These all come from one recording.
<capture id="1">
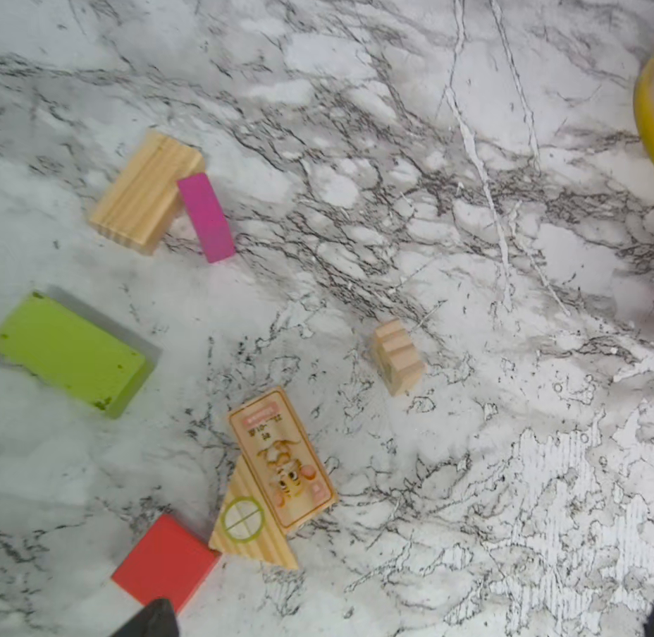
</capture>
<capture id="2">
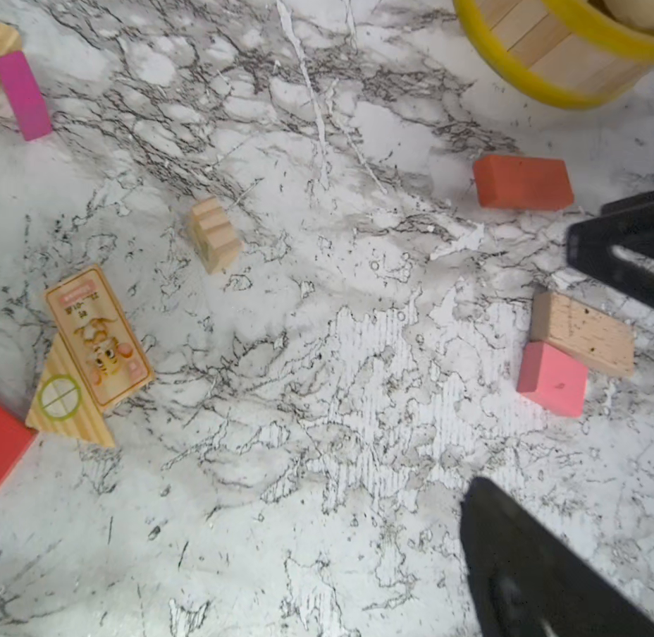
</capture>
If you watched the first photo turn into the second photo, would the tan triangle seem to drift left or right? left
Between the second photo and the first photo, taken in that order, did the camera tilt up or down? up
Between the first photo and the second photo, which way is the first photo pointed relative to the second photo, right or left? left
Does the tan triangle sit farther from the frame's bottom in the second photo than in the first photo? yes
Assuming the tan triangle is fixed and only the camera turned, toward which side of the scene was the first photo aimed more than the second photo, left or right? left
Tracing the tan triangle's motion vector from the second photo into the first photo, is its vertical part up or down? down
